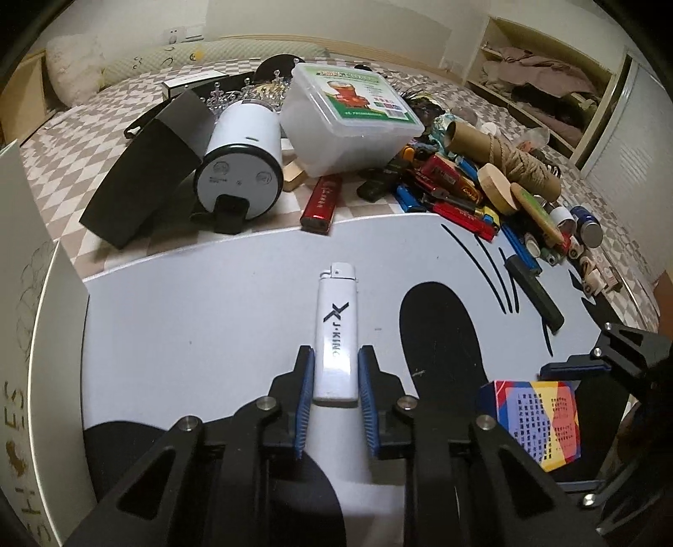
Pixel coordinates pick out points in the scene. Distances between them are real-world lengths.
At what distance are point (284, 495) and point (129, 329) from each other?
4.74 inches

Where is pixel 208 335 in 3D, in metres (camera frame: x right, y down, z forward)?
(-0.065, 0.024, 0.122)

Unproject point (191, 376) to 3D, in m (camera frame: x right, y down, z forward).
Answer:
(-0.070, 0.043, 0.108)

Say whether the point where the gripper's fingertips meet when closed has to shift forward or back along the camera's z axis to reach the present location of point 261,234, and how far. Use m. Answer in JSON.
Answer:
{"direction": "forward", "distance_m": 0.037}

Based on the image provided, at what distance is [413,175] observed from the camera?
9.26 inches

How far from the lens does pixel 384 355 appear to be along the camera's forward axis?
13.2cm

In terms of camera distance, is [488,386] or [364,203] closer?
[488,386]

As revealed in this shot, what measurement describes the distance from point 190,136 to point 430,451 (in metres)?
0.185

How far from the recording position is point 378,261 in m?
0.171

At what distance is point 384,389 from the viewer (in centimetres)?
8.9

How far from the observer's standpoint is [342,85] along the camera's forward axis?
0.525ft

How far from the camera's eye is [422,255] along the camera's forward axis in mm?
182

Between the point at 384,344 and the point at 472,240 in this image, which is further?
the point at 472,240

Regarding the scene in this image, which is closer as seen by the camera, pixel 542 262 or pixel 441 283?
pixel 441 283

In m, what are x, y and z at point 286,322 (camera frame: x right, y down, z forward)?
(-0.025, 0.018, 0.135)

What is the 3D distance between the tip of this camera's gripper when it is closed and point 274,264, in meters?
0.066

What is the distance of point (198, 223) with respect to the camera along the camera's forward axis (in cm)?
16.6

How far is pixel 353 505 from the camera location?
0.278 ft

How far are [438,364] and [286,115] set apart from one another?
0.748 feet

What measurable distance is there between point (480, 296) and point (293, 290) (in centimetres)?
13.4

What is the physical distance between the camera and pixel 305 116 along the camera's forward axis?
6.56 inches

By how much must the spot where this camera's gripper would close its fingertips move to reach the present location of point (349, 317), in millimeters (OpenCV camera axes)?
(8, -19, 6)

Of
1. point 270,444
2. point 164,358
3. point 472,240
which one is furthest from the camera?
point 472,240

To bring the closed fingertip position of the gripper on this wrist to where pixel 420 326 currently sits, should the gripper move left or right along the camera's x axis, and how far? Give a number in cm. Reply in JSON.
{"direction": "right", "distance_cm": 5.2}

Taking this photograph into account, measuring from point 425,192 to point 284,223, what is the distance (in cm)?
14.1

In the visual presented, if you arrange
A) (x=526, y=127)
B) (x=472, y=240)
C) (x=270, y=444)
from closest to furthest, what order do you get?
1. (x=270, y=444)
2. (x=472, y=240)
3. (x=526, y=127)

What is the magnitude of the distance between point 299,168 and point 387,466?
0.227m
